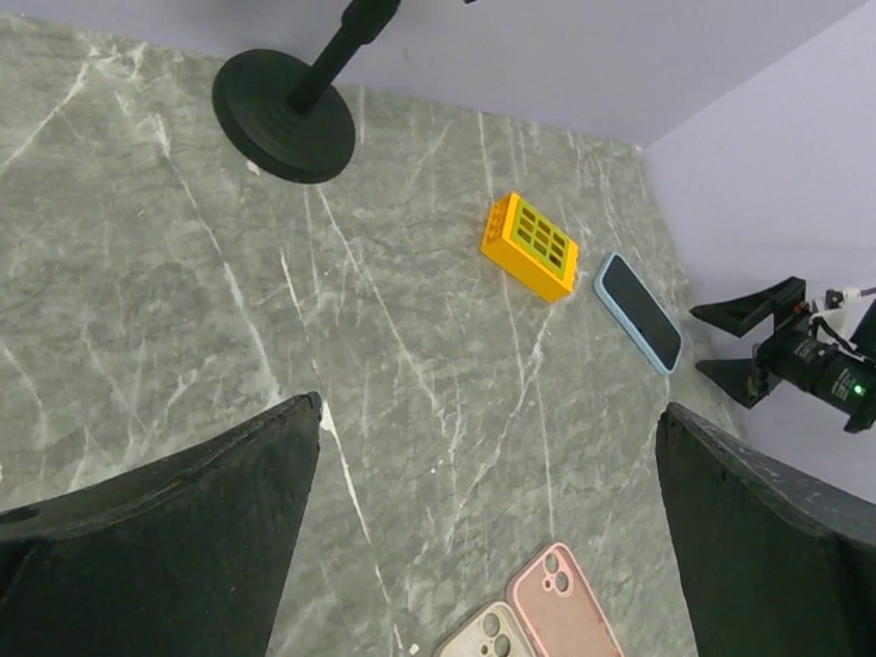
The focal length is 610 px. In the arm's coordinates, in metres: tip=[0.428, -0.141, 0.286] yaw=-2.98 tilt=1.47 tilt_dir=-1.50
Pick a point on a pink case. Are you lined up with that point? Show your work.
Pink case: at (559, 615)
Going straight down, the gripper lands at: (174, 563)
Error right in the picture: about 0.296 m
Error up in the picture: about 0.000 m
Picture right, in the arm's axes = (cos(yaw), sin(yaw)) = (cos(-2.98), sin(-2.98)) = (-0.987, -0.161)
Picture up, in the arm's axes = (-sin(yaw), cos(yaw)) = (0.161, -0.987)
Move = error right * picture right + error up * picture up = 0.296 * (-0.987, -0.161) + 0.000 * (0.161, -0.987) = (-0.292, -0.048) m
Target = tip + move = (0.428, -0.141) + (-0.292, -0.048) = (0.136, -0.189) m
Distance to move = sqrt((-0.292)^2 + (-0.048)^2) = 0.296 m
Lined up (within 0.02 m)? 0.296 >= 0.02, so no
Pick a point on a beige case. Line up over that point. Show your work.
Beige case: at (466, 645)
Going straight down, the gripper lands at: (174, 563)
Error right in the picture: about 0.201 m
Error up in the picture: about -0.027 m
Picture right, in the arm's axes = (cos(yaw), sin(yaw)) = (cos(-2.98), sin(-2.98)) = (-0.987, -0.161)
Picture up, in the arm's axes = (-sin(yaw), cos(yaw)) = (0.161, -0.987)
Move = error right * picture right + error up * picture up = 0.201 * (-0.987, -0.161) + (-0.027) * (0.161, -0.987) = (-0.203, -0.006) m
Target = tip + move = (0.428, -0.141) + (-0.203, -0.006) = (0.225, -0.147) m
Distance to move = sqrt((-0.203)^2 + (-0.006)^2) = 0.203 m
Lined up already (within 0.02 m)? 0.203 >= 0.02, so no
